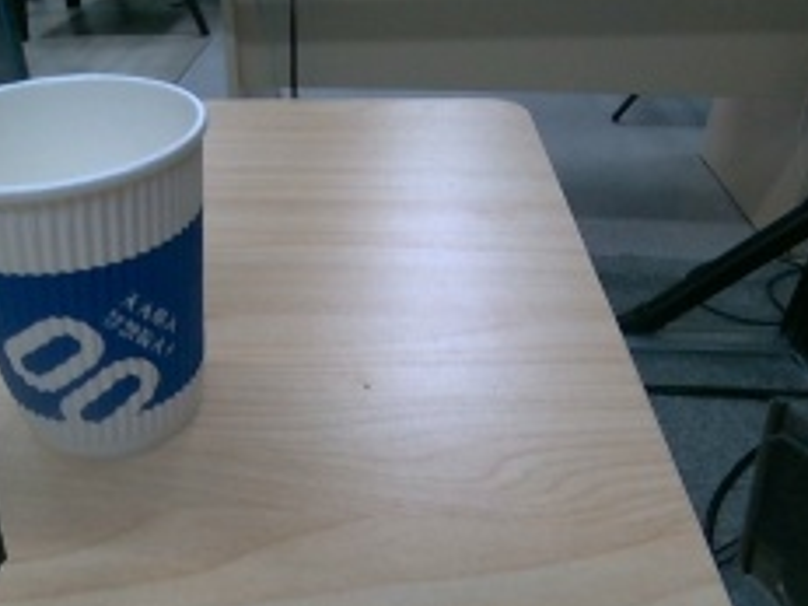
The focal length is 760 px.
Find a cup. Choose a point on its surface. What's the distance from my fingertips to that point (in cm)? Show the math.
Where the fingertips would meet: pixel (365, 436), depth: about 11.2 cm
Cup: pixel (103, 187), depth: about 16.8 cm
Ahead = object depth - fingertip depth = 16.8 - 11.2 = 5.6 cm
Right of the fingertips: about -5.3 cm
Down from the fingertips: about -5.1 cm
Straight-line distance = sqrt(ahead^2 + right^2 + down^2) = sqrt(5.6^2 + (-5.3)^2 + (-5.1)^2) = 9.2 cm
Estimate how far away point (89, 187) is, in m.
0.17
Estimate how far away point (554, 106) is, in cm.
230.6
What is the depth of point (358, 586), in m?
0.19
